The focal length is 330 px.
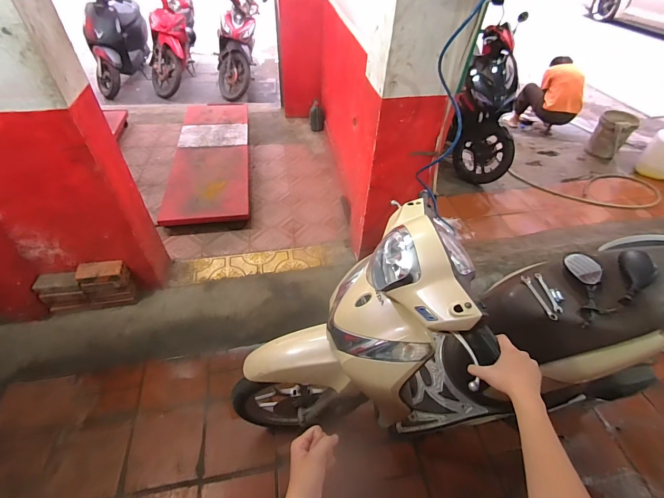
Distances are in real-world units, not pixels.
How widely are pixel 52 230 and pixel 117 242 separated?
0.974ft

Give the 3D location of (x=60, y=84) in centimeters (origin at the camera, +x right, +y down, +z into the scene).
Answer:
(-93.5, -56.8, 115.3)

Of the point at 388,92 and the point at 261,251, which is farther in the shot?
the point at 261,251

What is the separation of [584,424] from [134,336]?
218.7cm

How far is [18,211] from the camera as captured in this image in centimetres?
145.3

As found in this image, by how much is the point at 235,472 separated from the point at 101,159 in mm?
1397

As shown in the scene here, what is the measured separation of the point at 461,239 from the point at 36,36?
7.937 ft

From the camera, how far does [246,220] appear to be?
7.673ft

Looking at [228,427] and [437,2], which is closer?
[437,2]

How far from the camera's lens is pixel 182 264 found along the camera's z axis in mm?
2097

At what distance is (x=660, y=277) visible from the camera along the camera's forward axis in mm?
1064

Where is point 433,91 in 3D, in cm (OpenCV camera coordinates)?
(41.7, -64.5, 136.7)

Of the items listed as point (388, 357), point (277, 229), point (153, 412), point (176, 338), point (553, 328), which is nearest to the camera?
point (388, 357)

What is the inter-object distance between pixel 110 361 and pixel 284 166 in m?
1.80

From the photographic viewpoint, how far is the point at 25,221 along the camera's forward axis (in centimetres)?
149.6

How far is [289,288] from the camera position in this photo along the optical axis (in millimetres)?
1978

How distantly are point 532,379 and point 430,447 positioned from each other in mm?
1130

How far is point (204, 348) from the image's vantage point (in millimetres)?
1725

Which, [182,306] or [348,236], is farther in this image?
[348,236]

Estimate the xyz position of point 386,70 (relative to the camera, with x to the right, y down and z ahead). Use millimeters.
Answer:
(214, -698, 1313)

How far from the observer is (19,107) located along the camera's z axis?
117.0 cm

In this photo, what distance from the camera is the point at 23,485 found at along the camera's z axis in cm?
130.3

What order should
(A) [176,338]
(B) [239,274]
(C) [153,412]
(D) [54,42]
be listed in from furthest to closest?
(B) [239,274] > (A) [176,338] > (C) [153,412] > (D) [54,42]
